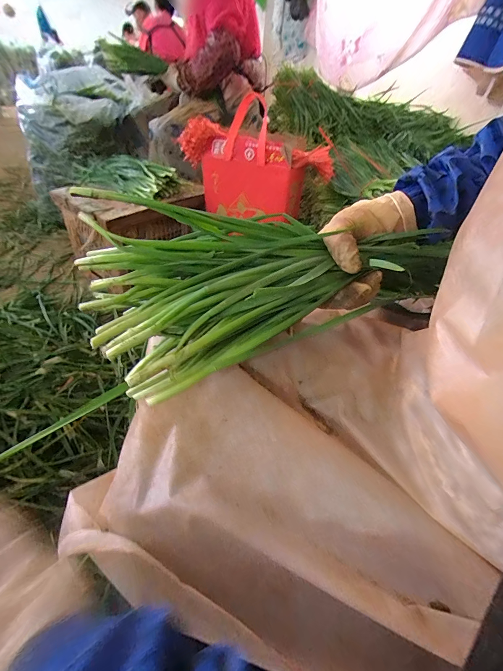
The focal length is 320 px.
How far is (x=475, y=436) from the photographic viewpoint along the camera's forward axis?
0.148m

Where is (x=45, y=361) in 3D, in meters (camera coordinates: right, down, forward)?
(-0.431, 0.055, 0.661)

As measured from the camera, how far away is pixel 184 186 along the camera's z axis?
1061mm

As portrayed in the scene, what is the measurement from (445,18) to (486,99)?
29.6cm

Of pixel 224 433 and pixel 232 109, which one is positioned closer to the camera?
pixel 224 433

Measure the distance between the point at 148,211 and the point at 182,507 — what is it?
0.920 meters

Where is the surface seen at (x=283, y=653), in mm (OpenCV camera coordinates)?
(20, 203, 201)

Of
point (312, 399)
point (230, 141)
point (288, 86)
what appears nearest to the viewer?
point (312, 399)

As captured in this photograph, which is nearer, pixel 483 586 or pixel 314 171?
pixel 483 586

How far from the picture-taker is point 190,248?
0.929 feet

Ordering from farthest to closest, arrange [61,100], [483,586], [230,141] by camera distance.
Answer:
[61,100], [230,141], [483,586]

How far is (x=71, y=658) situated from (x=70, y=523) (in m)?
0.141

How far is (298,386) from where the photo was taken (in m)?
0.301

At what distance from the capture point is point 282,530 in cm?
21.8

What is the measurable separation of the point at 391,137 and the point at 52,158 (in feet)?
4.438

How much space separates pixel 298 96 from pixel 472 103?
0.705m

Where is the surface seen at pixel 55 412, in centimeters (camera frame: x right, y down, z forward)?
(-36.2, 14.2, 58.2)

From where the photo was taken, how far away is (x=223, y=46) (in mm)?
1155

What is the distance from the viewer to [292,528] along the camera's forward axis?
21.8 cm

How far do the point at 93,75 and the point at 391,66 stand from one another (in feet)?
4.878

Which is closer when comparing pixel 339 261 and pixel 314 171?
pixel 339 261

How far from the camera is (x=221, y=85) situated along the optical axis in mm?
1260

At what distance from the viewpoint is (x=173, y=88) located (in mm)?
1399
